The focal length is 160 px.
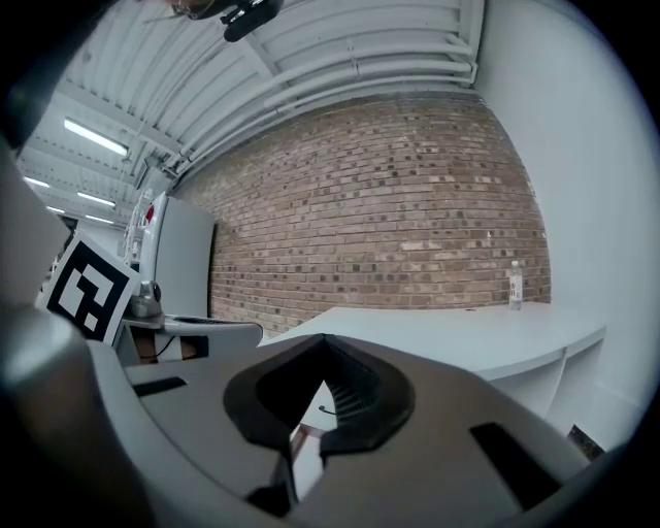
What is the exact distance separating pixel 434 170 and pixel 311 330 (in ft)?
3.61

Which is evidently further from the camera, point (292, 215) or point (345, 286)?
point (292, 215)

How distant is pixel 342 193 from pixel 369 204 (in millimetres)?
197

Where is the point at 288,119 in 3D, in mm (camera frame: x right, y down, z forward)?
(-412, -1470, 1275)

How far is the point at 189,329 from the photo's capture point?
9.2 cm

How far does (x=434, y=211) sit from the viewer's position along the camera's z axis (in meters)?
0.76

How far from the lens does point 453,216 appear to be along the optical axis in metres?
0.72

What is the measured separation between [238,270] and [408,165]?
1482 mm

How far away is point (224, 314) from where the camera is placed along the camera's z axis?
3.999 ft

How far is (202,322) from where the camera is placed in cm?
14.2

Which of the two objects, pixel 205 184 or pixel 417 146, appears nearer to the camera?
pixel 417 146

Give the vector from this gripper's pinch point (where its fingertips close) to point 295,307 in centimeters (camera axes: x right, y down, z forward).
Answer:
(-20.4, 26.3, 87.8)

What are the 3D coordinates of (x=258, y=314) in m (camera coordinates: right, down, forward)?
(-0.523, 0.410, 1.084)

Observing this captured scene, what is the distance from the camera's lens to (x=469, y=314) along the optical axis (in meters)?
0.55

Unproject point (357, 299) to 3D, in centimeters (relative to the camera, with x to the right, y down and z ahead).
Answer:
(16.8, 22.7, 86.0)

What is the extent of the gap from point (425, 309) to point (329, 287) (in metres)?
0.55

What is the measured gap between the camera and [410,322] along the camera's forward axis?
0.54m

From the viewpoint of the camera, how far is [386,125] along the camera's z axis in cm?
91.6

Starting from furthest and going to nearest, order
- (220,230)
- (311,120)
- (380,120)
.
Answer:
(220,230), (311,120), (380,120)

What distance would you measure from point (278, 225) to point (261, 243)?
20.4cm

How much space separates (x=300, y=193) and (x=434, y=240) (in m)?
0.93

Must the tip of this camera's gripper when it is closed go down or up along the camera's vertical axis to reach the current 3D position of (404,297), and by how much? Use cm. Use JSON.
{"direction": "down", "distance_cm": 15.0}

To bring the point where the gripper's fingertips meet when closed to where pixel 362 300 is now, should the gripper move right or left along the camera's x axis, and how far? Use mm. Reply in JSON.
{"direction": "right", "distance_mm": 202}

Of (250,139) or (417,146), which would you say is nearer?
(417,146)

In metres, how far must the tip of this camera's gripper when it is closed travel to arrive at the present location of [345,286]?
0.80

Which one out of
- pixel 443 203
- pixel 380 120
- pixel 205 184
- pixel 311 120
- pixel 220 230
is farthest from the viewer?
pixel 205 184

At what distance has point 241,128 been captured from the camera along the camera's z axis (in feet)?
4.17
